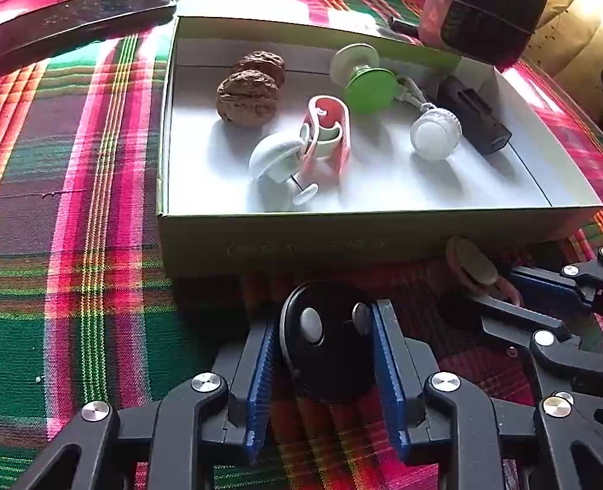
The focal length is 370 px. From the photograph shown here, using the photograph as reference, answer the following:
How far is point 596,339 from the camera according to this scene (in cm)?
16.2

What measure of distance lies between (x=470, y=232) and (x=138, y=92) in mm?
187

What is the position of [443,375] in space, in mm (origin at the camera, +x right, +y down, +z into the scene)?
(33, 32, 80)

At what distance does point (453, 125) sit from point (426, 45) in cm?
17.6

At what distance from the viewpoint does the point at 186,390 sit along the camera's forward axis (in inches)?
3.11

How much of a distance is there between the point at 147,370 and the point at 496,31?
0.37 metres

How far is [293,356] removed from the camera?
0.341ft

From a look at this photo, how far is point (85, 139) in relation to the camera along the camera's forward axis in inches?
6.20

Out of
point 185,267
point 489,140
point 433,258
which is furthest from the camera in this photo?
point 489,140

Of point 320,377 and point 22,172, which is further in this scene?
point 22,172

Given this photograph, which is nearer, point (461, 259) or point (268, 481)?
point (268, 481)

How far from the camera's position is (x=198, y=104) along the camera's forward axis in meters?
0.18

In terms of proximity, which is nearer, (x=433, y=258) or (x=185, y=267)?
(x=185, y=267)

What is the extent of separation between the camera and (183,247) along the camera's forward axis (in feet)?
0.37

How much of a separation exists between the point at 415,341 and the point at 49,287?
12.7cm

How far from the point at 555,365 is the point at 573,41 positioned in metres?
0.83

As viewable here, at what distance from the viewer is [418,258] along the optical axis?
6.22 inches

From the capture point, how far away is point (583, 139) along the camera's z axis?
32.0 centimetres

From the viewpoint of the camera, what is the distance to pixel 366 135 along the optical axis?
0.20m

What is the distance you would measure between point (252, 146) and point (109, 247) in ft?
0.27

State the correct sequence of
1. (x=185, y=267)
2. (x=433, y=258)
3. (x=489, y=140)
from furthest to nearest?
(x=489, y=140) > (x=433, y=258) > (x=185, y=267)

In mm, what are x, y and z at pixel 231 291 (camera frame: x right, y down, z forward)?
(-26, 17, 135)

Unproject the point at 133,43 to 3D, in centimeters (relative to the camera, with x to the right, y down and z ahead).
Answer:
(-11.8, -13.4, 21.0)
